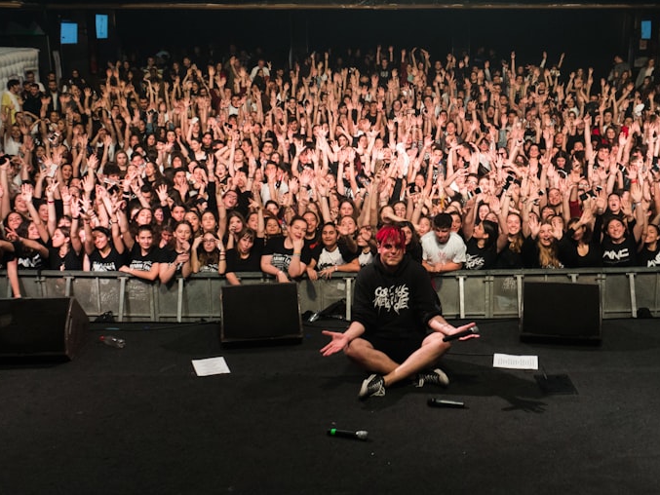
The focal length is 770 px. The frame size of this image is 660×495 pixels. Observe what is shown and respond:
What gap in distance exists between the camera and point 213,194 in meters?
9.74

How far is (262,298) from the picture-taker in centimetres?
704

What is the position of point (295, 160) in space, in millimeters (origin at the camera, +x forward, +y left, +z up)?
(10815, 466, 1208)

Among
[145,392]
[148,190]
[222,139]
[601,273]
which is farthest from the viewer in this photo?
[222,139]

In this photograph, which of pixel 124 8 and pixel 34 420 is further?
pixel 124 8

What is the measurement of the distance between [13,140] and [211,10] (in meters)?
7.35

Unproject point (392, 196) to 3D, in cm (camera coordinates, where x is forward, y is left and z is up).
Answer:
(1023, -83, 68)

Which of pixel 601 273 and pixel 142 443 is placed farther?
pixel 601 273

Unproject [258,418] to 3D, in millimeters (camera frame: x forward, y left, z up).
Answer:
(5531, 501, -1213)

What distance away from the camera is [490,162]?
10813 millimetres

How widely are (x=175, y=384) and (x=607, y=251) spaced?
445 centimetres

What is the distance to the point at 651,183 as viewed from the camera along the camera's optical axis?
9.18 m

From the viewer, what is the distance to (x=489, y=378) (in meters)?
6.16

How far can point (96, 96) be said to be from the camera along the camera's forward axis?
14.2 m

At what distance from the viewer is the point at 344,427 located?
533cm

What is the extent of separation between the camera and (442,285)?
757 cm

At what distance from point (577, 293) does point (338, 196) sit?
3.11m

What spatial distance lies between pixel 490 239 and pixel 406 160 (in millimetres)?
3062

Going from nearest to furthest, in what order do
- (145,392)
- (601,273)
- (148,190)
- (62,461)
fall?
(62,461) < (145,392) < (601,273) < (148,190)

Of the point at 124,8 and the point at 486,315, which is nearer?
the point at 486,315

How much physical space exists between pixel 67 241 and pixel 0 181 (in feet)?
6.90

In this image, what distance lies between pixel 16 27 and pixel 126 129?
6.78 m

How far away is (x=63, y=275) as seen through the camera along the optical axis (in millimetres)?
7856
